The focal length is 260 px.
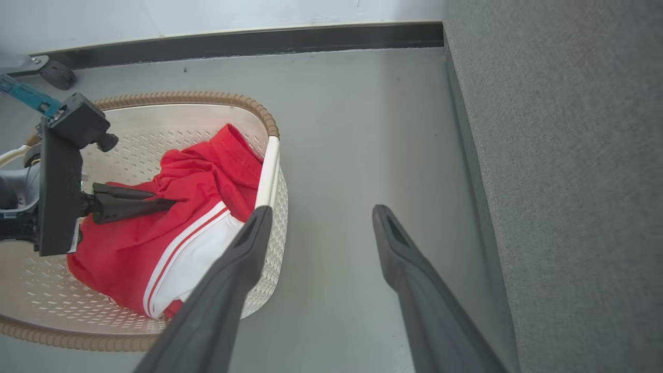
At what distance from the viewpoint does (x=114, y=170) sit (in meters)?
0.34

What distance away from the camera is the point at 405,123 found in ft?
1.30

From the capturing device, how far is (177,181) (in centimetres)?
26.2

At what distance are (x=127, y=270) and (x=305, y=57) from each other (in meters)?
0.45

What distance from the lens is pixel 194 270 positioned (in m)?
0.25

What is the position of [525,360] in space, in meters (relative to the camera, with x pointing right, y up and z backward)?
(0.130, -0.105, -0.162)

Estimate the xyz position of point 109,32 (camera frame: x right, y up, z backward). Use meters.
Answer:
(-0.453, 0.350, -0.474)

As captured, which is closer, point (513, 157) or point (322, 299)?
point (513, 157)

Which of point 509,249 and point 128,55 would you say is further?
point 128,55

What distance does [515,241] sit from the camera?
179 mm

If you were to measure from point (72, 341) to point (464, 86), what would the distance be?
40.9cm

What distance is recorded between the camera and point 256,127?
0.27 metres

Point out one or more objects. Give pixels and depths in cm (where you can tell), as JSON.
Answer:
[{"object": "dark skirting board", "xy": [249, 42], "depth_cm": 47.5}, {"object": "basket", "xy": [181, 97], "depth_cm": 26.3}, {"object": "clothing", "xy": [196, 207], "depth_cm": 26.2}, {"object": "black caster", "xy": [57, 75]}]

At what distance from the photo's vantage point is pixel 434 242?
1.053ft

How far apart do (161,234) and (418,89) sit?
42.7 centimetres

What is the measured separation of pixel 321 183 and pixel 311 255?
0.11 m

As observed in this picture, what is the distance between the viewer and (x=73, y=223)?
0.577 ft

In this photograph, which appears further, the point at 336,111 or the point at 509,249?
the point at 336,111
